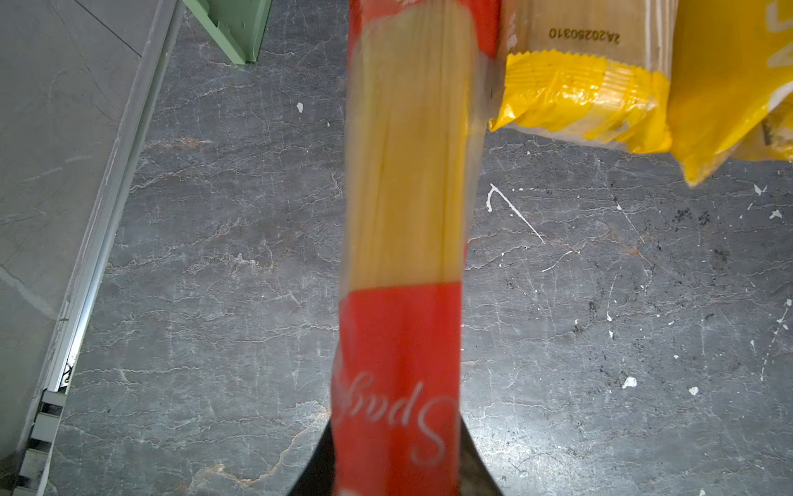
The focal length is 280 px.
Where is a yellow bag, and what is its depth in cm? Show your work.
Pixel: (587, 52)
Edge pixels: (505, 69), (668, 76)
Size in the image = √((668 - 505)² + (76 - 69)²) = 163 px
Actual size ≈ 6.3 cm
Distance = focal length · actual size / size in the image = 280 · 6.3 / 163 = 10.8 cm
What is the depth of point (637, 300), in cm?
24.0
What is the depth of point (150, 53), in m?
0.311
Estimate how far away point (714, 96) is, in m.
0.107
